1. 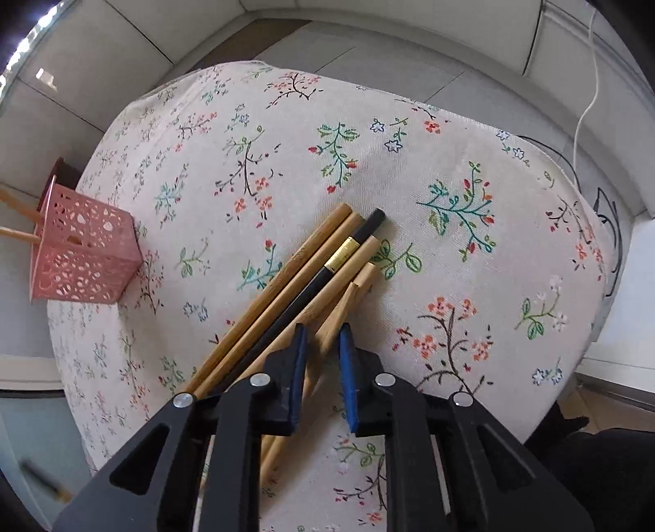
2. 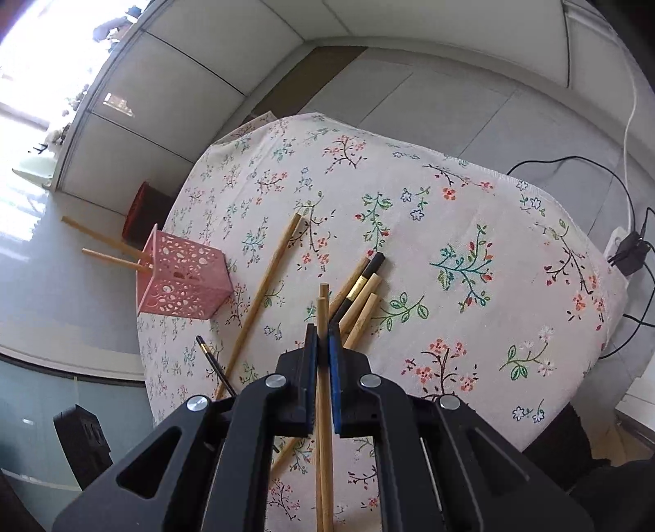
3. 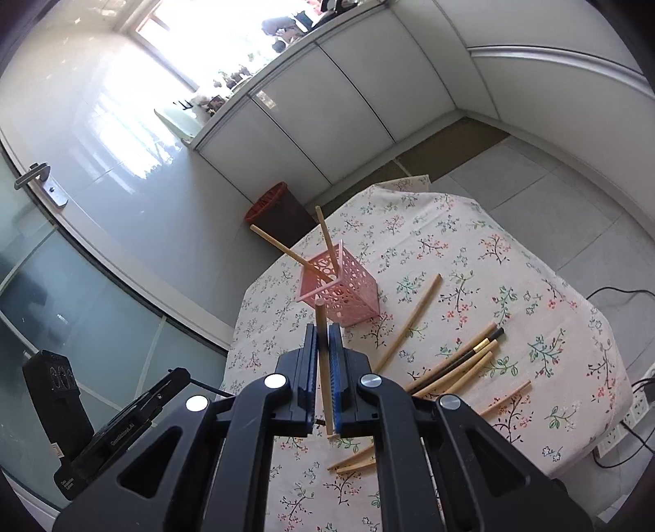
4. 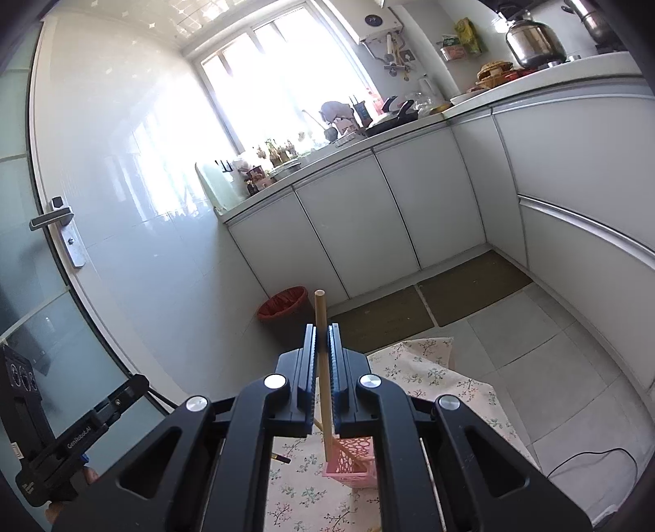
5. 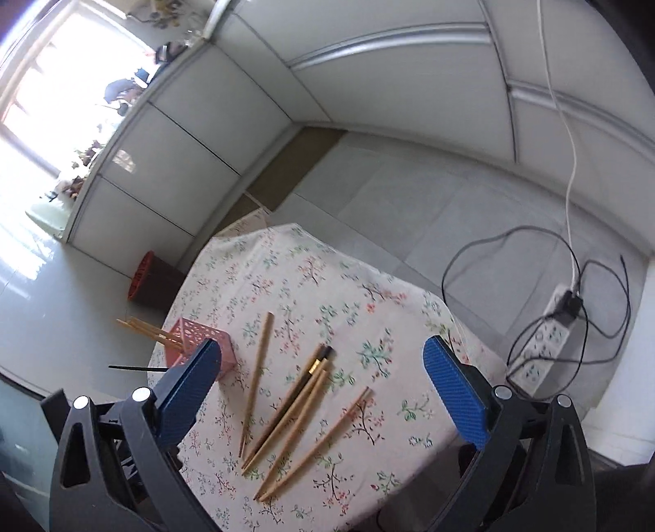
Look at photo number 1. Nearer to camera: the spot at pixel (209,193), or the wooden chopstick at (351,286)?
The wooden chopstick at (351,286)
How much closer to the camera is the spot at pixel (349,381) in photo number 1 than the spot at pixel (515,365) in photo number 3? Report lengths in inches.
4.3 inches
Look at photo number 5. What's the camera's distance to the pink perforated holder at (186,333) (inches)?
Approximately 13.0 inches
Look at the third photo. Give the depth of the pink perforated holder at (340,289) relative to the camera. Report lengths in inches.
Approximately 12.5 inches
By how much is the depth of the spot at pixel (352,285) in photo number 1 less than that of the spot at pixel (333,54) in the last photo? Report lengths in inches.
14.9 inches
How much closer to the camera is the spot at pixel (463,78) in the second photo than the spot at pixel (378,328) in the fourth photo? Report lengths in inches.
27.6 inches
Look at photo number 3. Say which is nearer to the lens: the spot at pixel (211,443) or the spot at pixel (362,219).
The spot at pixel (211,443)
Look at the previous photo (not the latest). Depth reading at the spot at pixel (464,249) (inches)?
Approximately 45.8 inches
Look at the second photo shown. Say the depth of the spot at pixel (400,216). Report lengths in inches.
Approximately 7.2 inches
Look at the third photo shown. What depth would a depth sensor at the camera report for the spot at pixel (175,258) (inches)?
Approximately 28.9 inches
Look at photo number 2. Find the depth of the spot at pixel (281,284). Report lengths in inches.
Approximately 9.3 inches
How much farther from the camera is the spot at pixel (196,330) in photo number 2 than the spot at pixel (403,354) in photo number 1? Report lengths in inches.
8.0 inches
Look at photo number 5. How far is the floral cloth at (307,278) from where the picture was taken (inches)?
Approximately 14.5 inches
